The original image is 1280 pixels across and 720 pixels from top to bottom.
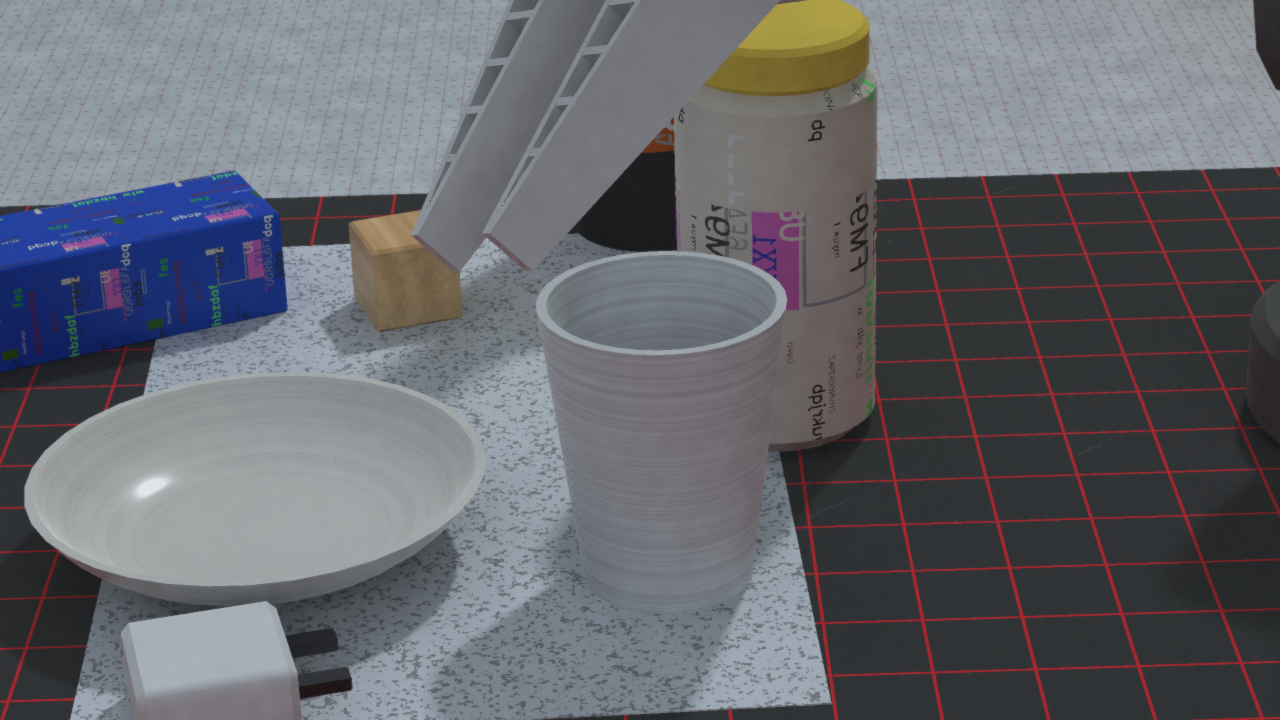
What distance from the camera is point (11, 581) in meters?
0.892

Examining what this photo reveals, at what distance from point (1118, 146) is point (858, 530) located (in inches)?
108.59

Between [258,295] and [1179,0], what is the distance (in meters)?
3.192

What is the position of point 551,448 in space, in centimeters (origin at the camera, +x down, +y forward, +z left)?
(2.9, 96.0, 2.9)

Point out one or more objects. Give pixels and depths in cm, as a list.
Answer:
- plug (224, 666): 79.9 cm
- bowl (255, 486): 93.3 cm

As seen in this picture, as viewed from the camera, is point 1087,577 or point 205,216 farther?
point 205,216

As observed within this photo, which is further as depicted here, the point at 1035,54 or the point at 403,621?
the point at 1035,54

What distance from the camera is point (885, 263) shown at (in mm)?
1089

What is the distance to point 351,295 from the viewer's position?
107.5 centimetres

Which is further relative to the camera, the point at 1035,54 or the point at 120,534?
the point at 1035,54

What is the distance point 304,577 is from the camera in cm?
83.6

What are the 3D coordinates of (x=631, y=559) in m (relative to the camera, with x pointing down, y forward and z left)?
(0.058, 0.854, 0.002)

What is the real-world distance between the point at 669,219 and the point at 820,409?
17.5cm

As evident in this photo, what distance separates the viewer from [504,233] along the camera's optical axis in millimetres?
590

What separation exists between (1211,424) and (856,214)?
0.467ft

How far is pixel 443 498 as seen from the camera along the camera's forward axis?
90.2 cm

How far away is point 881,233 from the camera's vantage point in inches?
43.88

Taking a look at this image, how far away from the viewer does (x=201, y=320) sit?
104.9 centimetres
